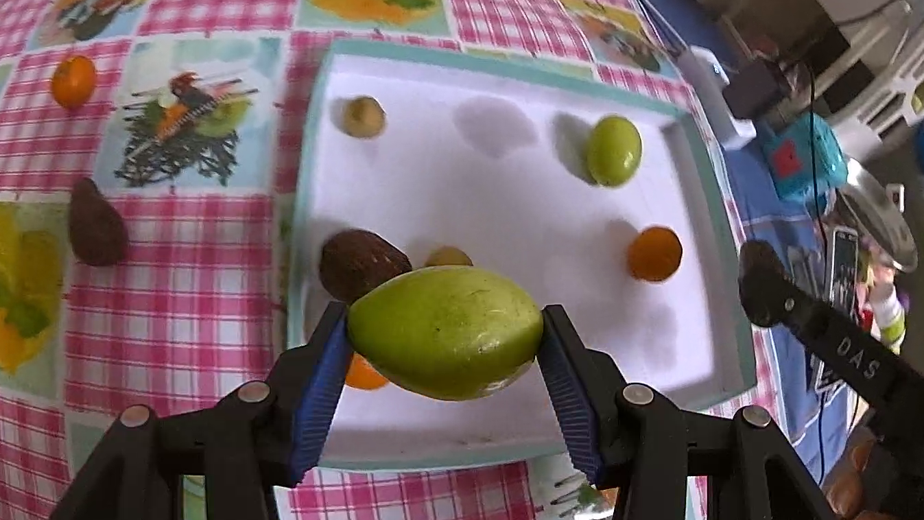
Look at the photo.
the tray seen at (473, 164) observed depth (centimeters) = 25
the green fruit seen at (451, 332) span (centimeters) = 5
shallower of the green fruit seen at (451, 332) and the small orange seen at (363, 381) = green fruit
